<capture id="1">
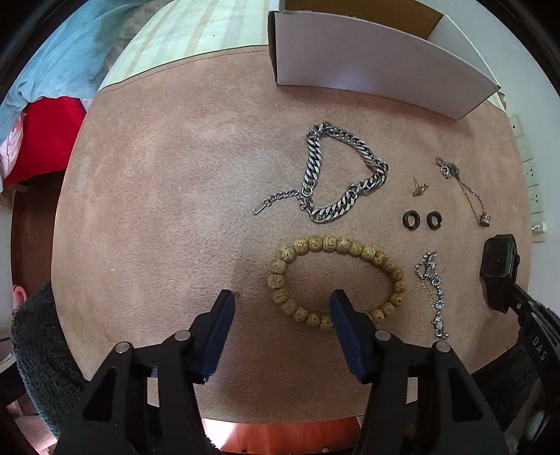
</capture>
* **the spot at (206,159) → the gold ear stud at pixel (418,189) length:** 0.15 meters
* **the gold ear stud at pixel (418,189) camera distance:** 0.13 meters
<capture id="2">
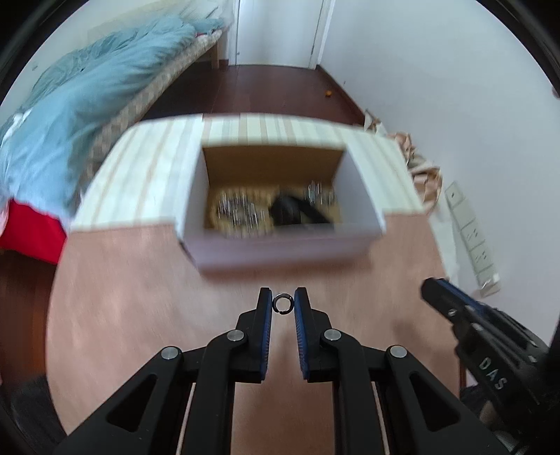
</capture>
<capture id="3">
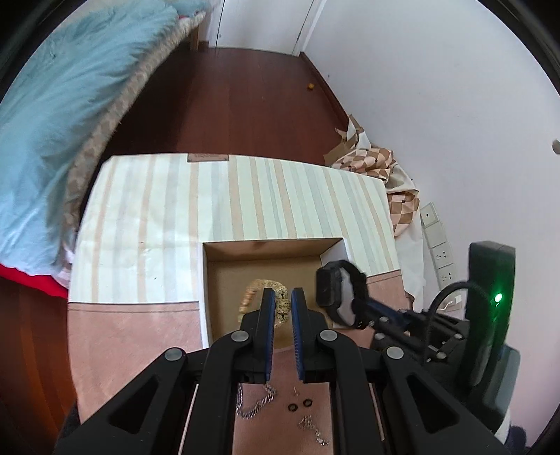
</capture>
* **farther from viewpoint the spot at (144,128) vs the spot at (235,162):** The spot at (144,128)
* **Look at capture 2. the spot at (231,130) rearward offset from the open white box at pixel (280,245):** 0.15 meters
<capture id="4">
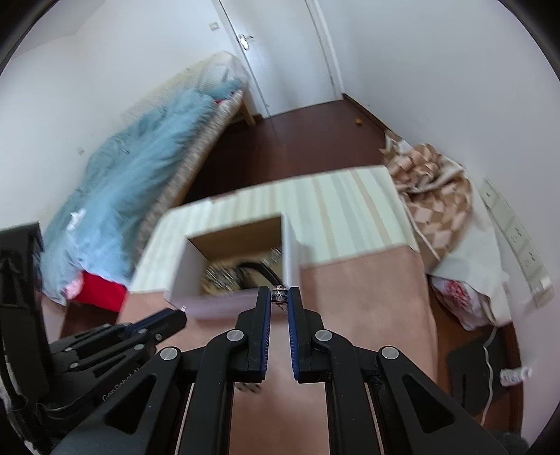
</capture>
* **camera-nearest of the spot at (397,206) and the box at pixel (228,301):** The box at pixel (228,301)
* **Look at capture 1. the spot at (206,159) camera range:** 0.13 meters
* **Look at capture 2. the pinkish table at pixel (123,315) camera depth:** 0.17 meters
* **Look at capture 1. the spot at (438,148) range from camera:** 0.13 meters
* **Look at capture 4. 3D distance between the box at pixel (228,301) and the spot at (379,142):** 1.46 meters
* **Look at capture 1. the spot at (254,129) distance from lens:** 0.13 meters
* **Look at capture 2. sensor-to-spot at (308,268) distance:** 0.23 meters
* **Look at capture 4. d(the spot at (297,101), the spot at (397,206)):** 2.25 meters
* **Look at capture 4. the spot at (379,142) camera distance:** 1.26 meters
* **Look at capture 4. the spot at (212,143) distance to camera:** 1.06 meters
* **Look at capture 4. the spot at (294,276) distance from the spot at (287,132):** 1.78 meters
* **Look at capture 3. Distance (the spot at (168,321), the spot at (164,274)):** 0.06 meters
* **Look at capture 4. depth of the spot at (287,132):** 1.74 meters
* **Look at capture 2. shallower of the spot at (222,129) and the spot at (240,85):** The spot at (222,129)
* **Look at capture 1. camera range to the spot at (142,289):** 0.13 meters
